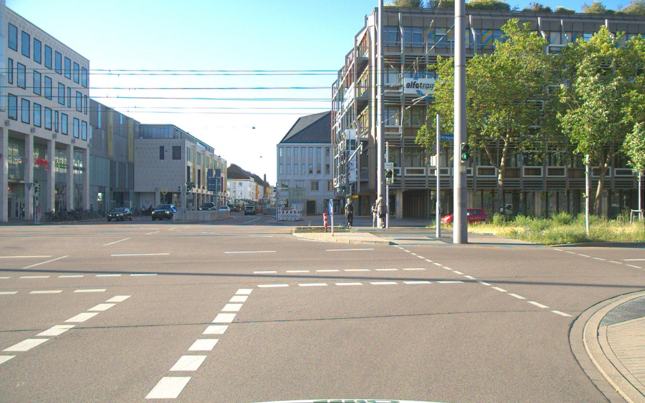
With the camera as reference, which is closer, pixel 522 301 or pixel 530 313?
pixel 530 313

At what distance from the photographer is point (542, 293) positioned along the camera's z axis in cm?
930

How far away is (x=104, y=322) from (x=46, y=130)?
65.4 m

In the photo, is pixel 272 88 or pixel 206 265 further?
pixel 272 88

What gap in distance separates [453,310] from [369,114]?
1949 inches

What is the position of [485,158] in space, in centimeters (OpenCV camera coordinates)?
(1822, -436, 6281)

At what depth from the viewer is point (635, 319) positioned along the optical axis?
23.4 ft

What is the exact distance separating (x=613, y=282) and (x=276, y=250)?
28.6 feet

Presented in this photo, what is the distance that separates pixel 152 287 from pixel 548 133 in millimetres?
43878

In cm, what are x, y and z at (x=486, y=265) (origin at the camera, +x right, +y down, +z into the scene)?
(378, 152, 1288)

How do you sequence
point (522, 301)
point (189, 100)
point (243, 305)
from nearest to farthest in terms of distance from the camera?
point (243, 305) < point (522, 301) < point (189, 100)

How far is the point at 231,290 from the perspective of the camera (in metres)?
9.11

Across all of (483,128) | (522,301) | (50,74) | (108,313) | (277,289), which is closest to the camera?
(108,313)

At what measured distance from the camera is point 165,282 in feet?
32.6

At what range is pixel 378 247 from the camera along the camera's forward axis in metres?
16.8

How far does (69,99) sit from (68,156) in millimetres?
7011

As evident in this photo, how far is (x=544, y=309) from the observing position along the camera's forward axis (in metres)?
7.92

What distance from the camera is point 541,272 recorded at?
1180 centimetres

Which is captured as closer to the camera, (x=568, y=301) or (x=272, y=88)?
(x=568, y=301)

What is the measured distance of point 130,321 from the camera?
6.81 m

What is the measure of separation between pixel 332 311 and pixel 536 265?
7.41m

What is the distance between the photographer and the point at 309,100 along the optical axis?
23331 millimetres

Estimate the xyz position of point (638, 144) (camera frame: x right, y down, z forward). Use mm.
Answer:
(17947, -2942, 31294)
